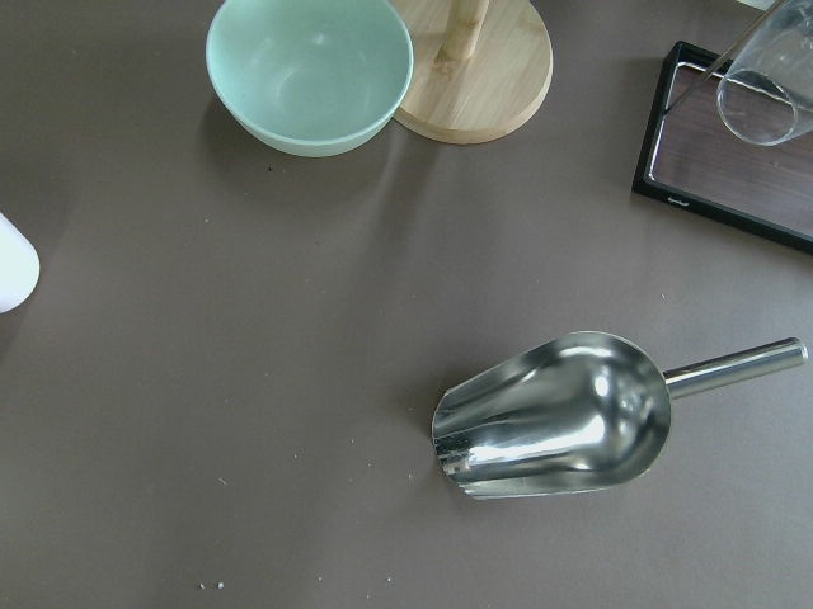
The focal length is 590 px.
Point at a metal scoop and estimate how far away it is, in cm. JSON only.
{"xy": [560, 414], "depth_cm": 37.4}
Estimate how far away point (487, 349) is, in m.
0.41
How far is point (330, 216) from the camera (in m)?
0.42
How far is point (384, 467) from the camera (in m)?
0.39
